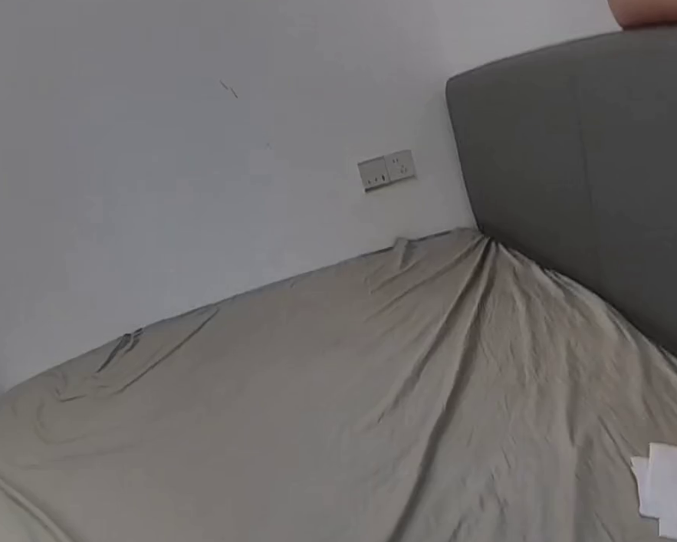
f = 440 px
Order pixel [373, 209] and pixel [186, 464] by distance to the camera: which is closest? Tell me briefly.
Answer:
Pixel [186, 464].
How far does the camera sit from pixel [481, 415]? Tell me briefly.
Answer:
Estimated at 59.2 centimetres.
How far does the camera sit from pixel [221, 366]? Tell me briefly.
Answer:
101.5 centimetres from the camera.
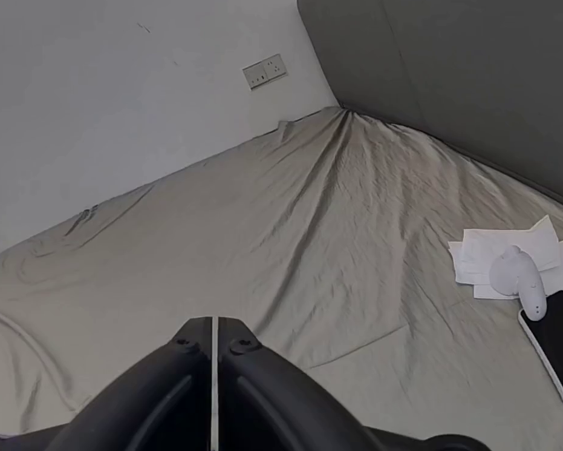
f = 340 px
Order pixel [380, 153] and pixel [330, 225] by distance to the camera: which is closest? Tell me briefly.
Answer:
Pixel [330, 225].
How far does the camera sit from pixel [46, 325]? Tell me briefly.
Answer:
Estimated at 71.2 centimetres.
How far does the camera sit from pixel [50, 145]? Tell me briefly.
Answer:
132.4 centimetres from the camera.
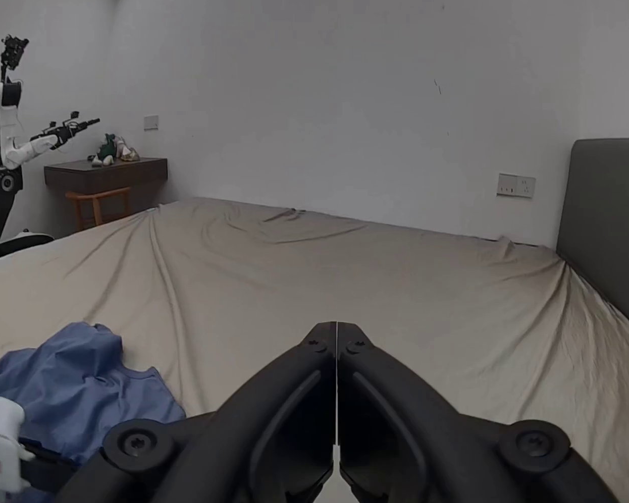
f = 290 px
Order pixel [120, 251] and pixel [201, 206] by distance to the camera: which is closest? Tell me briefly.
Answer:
Pixel [120, 251].
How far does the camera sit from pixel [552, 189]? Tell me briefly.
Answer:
Estimated at 95.9 centimetres.
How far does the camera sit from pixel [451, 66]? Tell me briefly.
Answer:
94.8 centimetres from the camera.
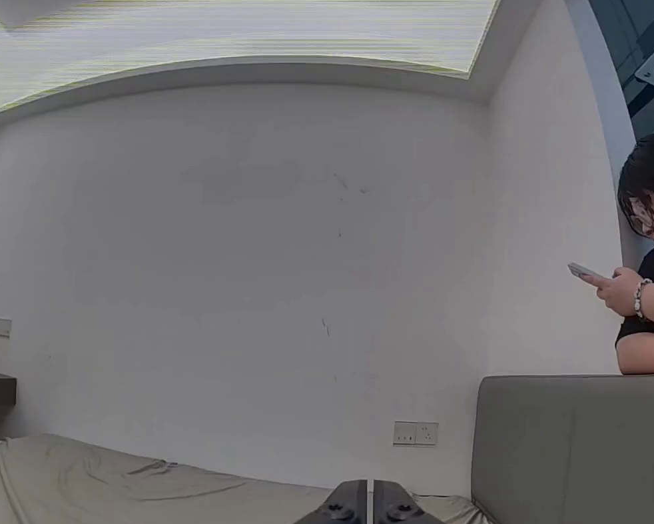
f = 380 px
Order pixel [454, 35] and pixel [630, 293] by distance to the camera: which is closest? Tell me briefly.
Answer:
Pixel [630, 293].
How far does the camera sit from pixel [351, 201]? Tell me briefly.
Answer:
Estimated at 165.8 centimetres.
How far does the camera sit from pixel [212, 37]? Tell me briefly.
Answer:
170.1 centimetres from the camera.
